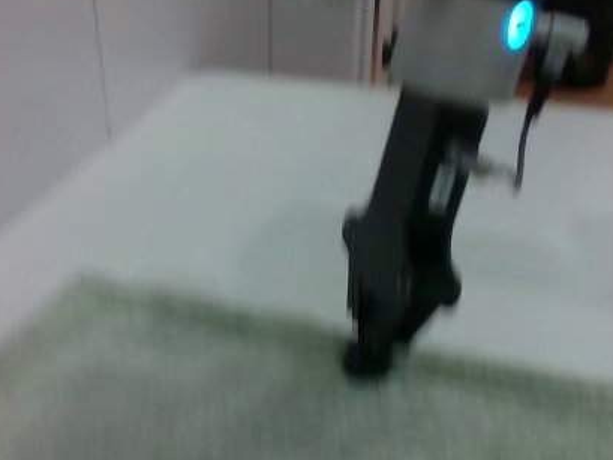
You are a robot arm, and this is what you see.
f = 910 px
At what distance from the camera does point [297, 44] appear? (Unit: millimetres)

1027 mm

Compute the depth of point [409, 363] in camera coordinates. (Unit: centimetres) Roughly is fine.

43 cm

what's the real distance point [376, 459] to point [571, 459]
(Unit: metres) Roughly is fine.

0.08 m

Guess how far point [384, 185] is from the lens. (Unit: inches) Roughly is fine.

16 in

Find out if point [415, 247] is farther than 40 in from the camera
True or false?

False

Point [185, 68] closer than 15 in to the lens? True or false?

False

